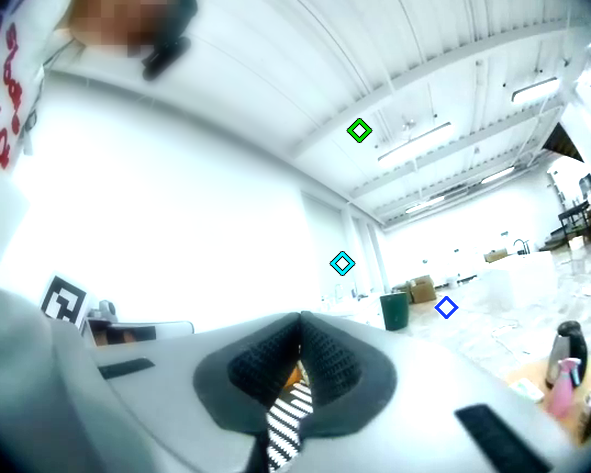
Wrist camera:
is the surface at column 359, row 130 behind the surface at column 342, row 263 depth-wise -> nope
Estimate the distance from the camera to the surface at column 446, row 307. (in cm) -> 248 cm or so.
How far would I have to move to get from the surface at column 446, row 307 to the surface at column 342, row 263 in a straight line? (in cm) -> Around 241 cm.
